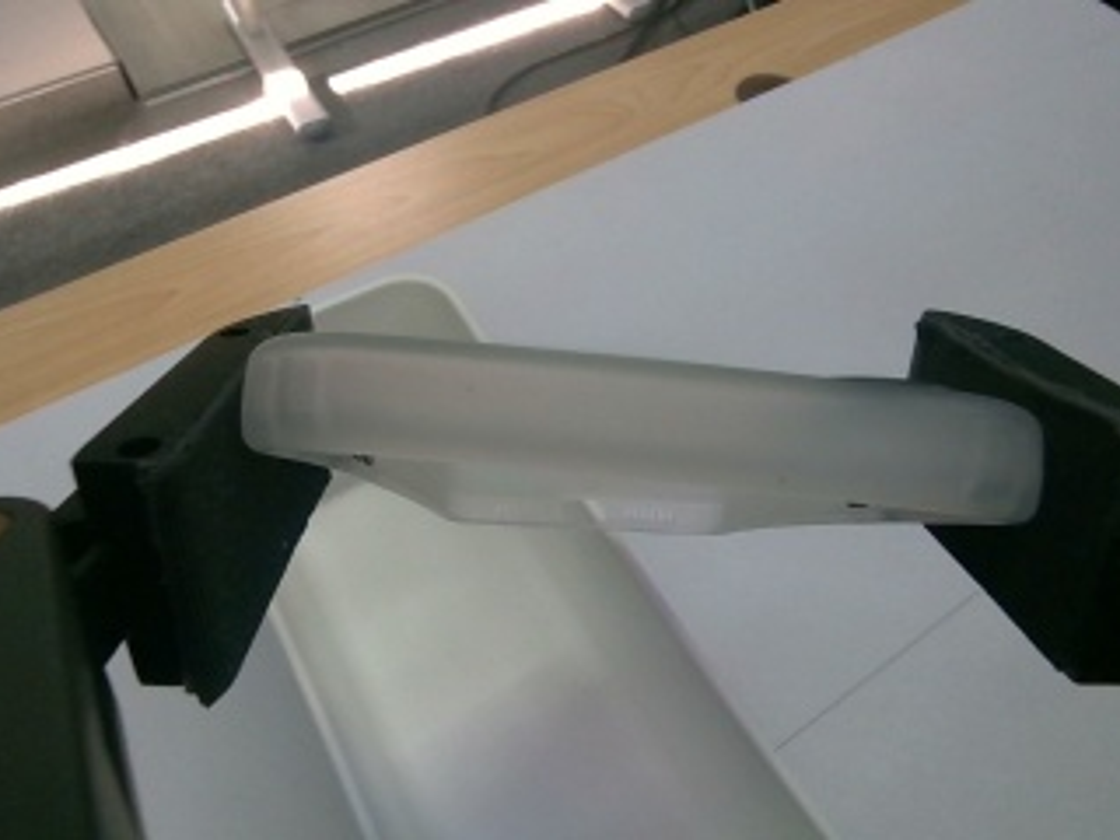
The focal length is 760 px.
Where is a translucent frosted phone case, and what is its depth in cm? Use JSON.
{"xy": [519, 435], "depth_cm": 8.0}
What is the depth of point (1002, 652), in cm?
29.7
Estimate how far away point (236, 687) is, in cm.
28.6
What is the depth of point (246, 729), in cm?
27.8
